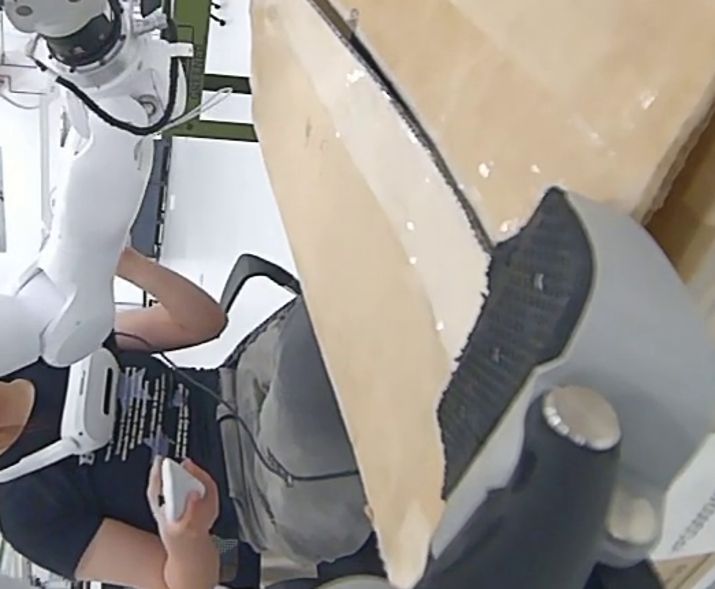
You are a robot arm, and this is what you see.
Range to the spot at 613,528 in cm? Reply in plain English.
About 8.4cm from the camera.
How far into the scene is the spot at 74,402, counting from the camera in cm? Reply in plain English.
Its depth is about 83.6cm.
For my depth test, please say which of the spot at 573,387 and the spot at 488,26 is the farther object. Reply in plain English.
I'd go with the spot at 488,26.
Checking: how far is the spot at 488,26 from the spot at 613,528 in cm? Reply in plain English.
Roughly 9.4cm in a straight line.
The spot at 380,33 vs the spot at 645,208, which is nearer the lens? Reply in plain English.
The spot at 645,208, I think.
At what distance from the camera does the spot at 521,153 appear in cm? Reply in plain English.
Roughly 12.7cm from the viewpoint.
